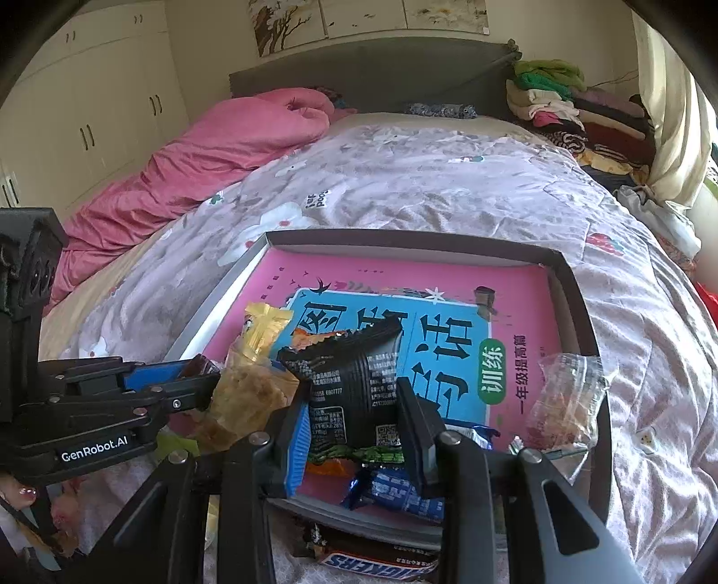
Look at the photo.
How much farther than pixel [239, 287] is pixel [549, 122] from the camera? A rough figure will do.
29 inches behind.

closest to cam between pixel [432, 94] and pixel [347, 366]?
Pixel [347, 366] is nearer the lens.

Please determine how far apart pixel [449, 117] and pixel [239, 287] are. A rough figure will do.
Straight line: 63 inches.

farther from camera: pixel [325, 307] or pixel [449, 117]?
Pixel [449, 117] is more distant.

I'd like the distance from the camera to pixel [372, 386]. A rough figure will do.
About 4 inches.

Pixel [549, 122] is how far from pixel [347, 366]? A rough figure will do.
approx 65 inches

